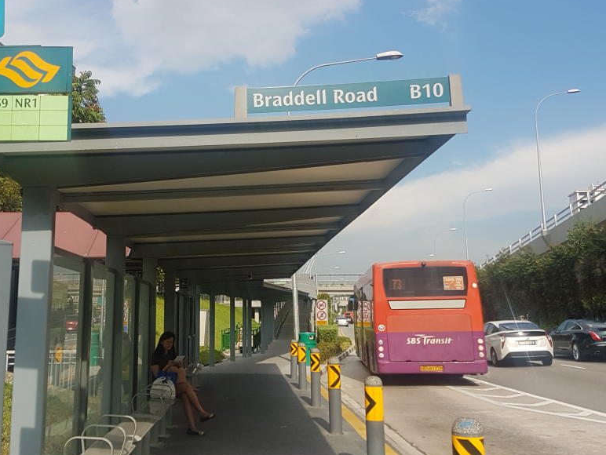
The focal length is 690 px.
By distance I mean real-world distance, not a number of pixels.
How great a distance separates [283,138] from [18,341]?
240 cm

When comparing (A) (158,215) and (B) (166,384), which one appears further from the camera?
(B) (166,384)

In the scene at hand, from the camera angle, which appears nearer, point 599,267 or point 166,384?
point 166,384

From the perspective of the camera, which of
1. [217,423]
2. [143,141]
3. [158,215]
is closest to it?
[143,141]

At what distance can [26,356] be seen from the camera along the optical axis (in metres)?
4.82

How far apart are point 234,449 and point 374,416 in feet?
8.26

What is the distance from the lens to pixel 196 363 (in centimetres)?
1595

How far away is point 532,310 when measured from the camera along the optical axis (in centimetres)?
4702

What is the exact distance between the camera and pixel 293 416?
1120 centimetres

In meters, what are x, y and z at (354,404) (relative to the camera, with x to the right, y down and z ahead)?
(0.95, 3.32, 13.12)

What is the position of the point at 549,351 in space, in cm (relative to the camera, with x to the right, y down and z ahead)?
(800, 406, 2342)

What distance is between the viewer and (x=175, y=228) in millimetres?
8268

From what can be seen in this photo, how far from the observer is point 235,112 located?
5.37m

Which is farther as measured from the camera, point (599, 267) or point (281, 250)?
point (599, 267)

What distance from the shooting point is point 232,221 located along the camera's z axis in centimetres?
883

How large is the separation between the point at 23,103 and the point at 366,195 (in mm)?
5067

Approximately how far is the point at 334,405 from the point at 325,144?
218 inches

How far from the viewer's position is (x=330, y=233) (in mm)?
11471

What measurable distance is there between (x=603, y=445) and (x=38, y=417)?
24.3 feet

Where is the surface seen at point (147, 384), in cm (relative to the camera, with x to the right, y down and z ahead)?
(-239, 241, 1043)

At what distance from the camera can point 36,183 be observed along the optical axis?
523cm

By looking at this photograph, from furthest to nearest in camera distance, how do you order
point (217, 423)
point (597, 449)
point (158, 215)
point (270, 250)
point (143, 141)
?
point (270, 250) > point (217, 423) > point (597, 449) > point (158, 215) > point (143, 141)

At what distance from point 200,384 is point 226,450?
8.61m
